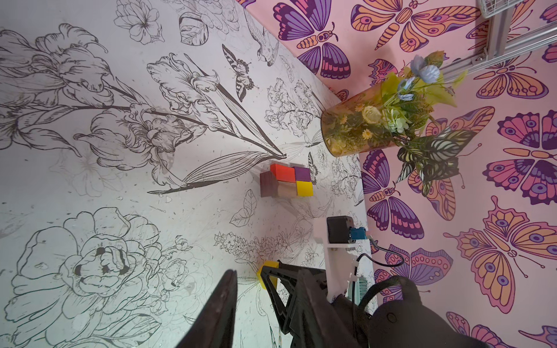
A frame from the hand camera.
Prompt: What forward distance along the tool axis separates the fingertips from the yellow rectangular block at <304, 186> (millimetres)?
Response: 311

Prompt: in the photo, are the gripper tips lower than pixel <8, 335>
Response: no

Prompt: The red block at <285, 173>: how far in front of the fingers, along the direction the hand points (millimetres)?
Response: 284

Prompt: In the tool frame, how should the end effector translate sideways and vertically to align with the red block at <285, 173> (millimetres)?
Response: 32 to the right / 92 down

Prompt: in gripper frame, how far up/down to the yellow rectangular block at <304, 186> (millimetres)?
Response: 137 down

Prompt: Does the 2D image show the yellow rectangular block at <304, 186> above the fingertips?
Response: yes

